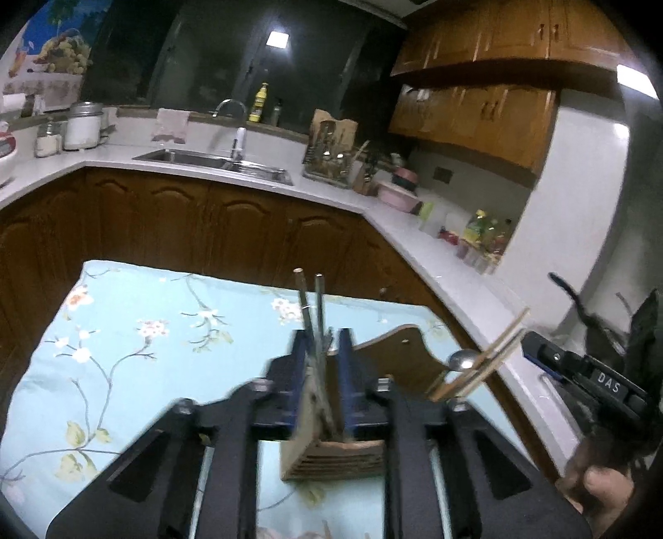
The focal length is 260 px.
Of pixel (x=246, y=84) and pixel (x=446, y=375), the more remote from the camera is pixel (x=246, y=84).
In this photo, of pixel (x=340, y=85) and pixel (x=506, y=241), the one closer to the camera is pixel (x=506, y=241).
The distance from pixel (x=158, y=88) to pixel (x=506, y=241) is two hundred twenty-seven centimetres.
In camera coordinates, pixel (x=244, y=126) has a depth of one hundred thirty-four centimetres.
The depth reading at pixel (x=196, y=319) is thirty-six centimetres.
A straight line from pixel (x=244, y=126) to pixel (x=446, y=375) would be one hundred sixty-two centimetres long.
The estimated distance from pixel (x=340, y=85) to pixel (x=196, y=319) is one hundred seventy-eight centimetres.
